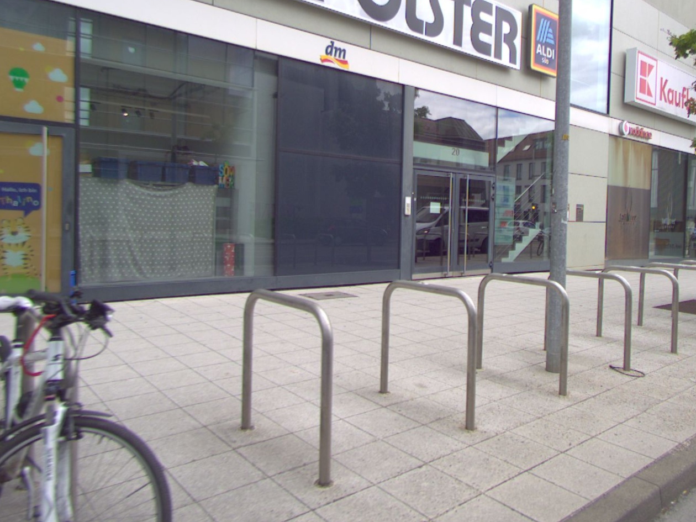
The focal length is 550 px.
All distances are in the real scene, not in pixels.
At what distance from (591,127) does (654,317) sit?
8332 mm

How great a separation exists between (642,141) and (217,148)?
13289 mm

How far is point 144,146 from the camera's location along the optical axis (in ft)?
34.2

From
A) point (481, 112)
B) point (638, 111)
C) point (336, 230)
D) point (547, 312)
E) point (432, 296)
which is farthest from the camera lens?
point (638, 111)

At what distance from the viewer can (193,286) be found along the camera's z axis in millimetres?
8078

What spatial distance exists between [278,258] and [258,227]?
22.8 inches

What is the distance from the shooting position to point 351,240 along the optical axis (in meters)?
9.88

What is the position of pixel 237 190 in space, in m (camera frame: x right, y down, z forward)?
(-1.86, -1.15, 9.37)

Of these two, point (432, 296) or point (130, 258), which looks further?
point (432, 296)

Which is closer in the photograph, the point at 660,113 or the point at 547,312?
the point at 547,312

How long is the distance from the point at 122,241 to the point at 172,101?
3700mm

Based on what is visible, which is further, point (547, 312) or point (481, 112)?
point (481, 112)

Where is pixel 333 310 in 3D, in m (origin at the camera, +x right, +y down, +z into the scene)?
(-0.19, 0.64, 7.44)

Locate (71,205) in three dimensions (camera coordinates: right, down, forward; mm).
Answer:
(-3493, -677, 7089)

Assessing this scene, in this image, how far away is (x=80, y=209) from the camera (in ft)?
24.5

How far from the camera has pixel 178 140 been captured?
10757mm

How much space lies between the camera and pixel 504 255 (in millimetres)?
12683

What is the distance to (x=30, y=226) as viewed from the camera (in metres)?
6.65

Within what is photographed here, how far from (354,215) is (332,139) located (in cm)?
137

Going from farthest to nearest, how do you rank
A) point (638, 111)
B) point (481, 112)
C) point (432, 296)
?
1. point (638, 111)
2. point (481, 112)
3. point (432, 296)

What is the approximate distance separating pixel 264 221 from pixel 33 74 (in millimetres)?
3672

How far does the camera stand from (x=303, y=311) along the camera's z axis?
7.19m

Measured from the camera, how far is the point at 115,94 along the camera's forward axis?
985 centimetres
